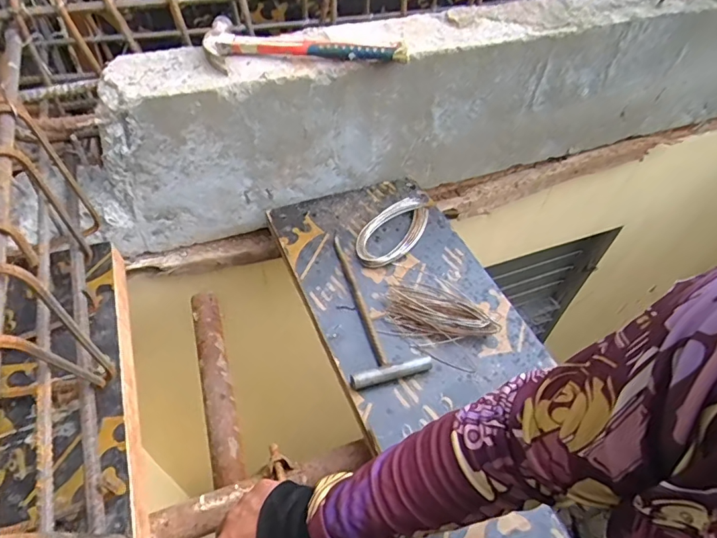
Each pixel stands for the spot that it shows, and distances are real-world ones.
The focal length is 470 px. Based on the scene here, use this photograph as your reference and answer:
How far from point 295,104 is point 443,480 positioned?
23.61 inches

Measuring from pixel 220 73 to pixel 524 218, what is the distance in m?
0.878

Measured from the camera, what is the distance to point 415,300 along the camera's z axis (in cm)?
72.0

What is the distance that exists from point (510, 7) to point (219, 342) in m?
0.831

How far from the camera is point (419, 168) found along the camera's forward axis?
95.7cm

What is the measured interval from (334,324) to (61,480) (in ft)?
1.282

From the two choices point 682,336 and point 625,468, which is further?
point 625,468

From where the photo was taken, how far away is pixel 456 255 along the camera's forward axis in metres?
0.822

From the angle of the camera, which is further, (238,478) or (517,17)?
(517,17)

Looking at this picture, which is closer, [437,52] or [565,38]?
[437,52]

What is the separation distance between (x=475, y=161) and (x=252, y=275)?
0.554m

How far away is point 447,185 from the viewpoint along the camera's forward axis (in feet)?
3.432

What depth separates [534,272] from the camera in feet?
5.375

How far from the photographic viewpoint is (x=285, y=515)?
47.0 centimetres

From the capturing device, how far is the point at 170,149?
72.7 centimetres

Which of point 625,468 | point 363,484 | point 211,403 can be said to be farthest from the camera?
point 211,403

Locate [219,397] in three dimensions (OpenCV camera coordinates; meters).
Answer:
(-0.218, 0.200, 0.733)

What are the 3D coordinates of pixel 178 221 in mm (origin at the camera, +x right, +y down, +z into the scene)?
(-317, -84, 829)

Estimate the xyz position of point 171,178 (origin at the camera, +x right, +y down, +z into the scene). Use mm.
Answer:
(-304, -147, 762)

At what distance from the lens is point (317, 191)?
0.900m

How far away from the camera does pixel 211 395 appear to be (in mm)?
732

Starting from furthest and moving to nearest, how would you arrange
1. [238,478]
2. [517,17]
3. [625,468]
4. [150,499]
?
[150,499], [517,17], [238,478], [625,468]

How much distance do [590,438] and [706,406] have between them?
89 mm
